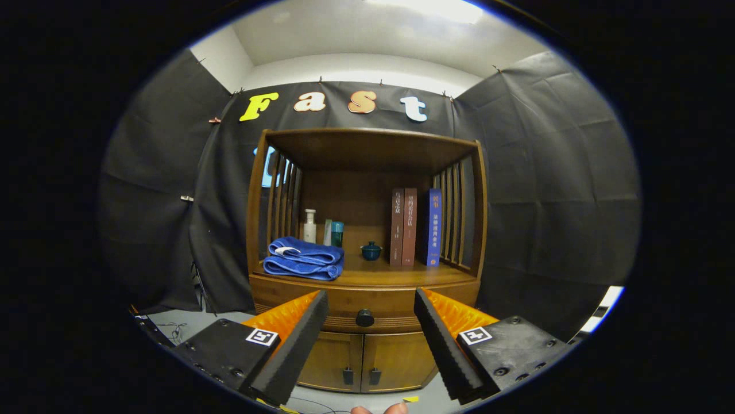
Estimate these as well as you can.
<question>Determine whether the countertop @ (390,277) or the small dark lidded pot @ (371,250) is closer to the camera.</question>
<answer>the countertop</answer>
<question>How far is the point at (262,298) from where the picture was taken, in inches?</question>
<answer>around 12.9 inches</answer>
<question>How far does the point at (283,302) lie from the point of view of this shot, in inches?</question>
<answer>around 13.1 inches</answer>
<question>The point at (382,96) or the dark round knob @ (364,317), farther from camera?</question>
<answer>the point at (382,96)</answer>
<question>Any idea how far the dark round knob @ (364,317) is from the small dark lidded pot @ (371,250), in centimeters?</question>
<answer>around 26.9 centimeters</answer>
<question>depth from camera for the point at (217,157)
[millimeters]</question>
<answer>around 911 millimeters</answer>
